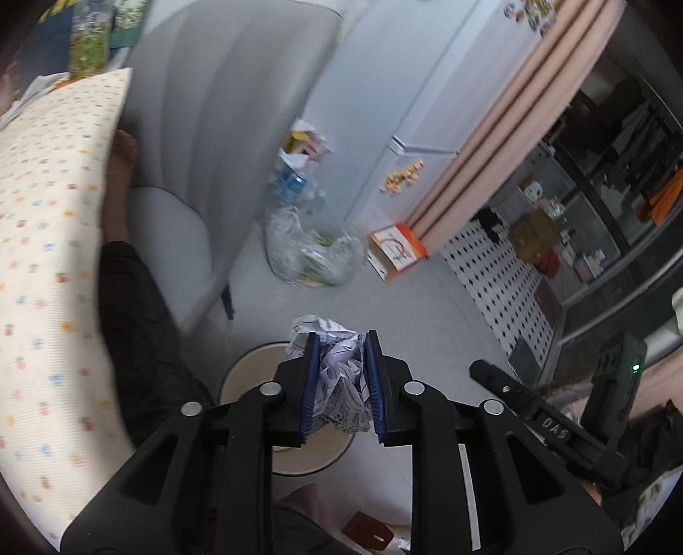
distance camera to the spot at x=202, y=99 (inches) ... 14.0
distance to the spot at x=408, y=297 minus distance to the spot at x=191, y=109 (inches) ... 32.8
the spot at x=268, y=327 depth (inches) ... 34.3
the spot at x=131, y=268 or the spot at x=152, y=273 farther away ... spot at x=152, y=273
